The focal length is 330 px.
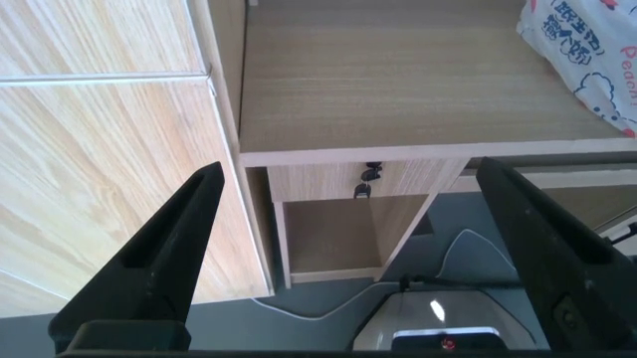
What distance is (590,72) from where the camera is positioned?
0.453m

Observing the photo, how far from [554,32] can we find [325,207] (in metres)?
0.691

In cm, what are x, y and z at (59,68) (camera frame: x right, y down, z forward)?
(-21.9, -9.8, 27.4)

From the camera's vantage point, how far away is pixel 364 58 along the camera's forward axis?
0.518 metres

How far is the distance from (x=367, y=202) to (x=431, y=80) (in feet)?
1.876

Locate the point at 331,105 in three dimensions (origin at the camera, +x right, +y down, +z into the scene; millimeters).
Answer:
(20, -107, 448)

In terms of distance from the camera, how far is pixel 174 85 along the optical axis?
30.3 cm

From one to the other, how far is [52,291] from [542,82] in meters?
1.013

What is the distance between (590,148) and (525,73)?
150 millimetres

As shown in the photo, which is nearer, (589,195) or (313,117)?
(313,117)

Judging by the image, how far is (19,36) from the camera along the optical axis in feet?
0.816

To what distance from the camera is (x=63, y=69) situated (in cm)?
27.5

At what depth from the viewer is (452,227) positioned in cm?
118.3

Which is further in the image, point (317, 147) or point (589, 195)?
point (589, 195)

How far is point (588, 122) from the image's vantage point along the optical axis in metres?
0.468

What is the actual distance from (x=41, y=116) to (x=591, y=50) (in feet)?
2.200

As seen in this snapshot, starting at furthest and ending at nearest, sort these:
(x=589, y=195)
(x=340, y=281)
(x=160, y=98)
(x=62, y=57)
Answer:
(x=340, y=281)
(x=589, y=195)
(x=160, y=98)
(x=62, y=57)

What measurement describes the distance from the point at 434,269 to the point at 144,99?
1.016m

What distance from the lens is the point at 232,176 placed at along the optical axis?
16.93 inches

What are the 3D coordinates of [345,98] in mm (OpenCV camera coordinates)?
(40, -119, 458)

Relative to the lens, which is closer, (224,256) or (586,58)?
(586,58)

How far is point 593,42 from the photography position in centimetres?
44.2

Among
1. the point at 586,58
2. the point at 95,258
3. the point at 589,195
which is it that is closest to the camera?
the point at 586,58
